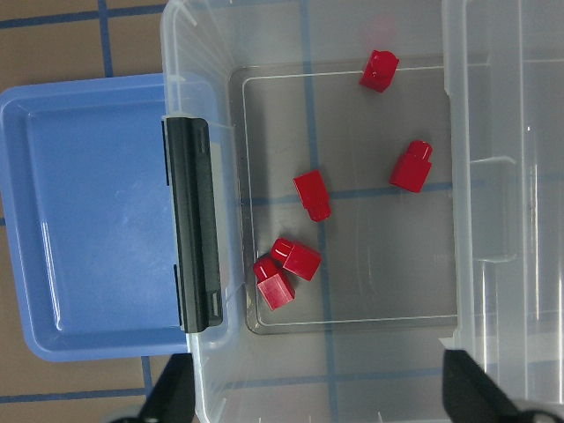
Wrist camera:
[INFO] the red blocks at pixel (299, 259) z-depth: 47.2 centimeters
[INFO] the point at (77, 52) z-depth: 48.5 centimeters
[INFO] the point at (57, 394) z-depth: 53.2 centimeters
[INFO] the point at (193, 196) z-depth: 31.2 centimeters
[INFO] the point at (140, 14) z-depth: 48.1 centimeters
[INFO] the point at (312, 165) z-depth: 48.9 centimeters
